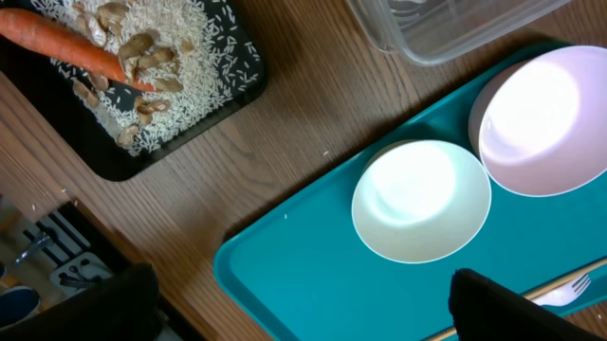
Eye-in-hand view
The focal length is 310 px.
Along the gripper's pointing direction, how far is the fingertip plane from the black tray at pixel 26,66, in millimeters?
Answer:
215 mm.
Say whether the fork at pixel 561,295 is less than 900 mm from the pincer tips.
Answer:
Yes.
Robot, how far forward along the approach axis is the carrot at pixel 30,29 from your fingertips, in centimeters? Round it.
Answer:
20 cm.
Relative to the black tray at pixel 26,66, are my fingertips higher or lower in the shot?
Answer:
Lower.
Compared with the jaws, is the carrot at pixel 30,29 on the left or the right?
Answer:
Left.
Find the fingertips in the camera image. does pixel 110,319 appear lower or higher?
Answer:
Lower.
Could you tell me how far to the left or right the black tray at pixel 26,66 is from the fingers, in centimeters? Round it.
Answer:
25 cm to the left.
